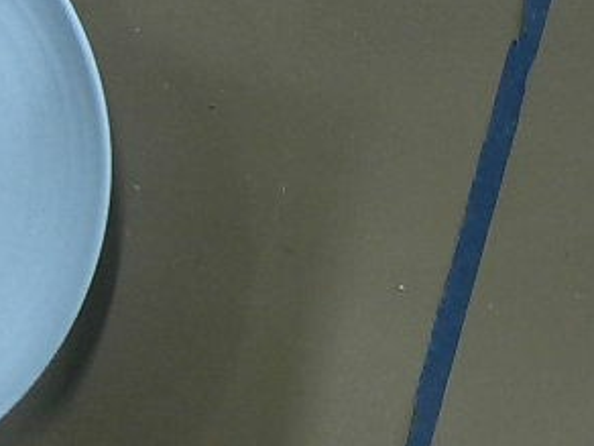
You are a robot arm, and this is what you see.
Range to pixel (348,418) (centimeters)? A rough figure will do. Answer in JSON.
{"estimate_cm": 35}
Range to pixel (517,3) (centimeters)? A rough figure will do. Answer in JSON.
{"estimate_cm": 32}
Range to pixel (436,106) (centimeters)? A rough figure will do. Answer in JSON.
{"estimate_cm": 33}
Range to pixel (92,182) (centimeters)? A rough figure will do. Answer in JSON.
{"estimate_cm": 33}
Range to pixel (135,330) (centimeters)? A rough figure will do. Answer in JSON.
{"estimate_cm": 35}
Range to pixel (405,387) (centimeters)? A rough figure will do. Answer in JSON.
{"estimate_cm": 34}
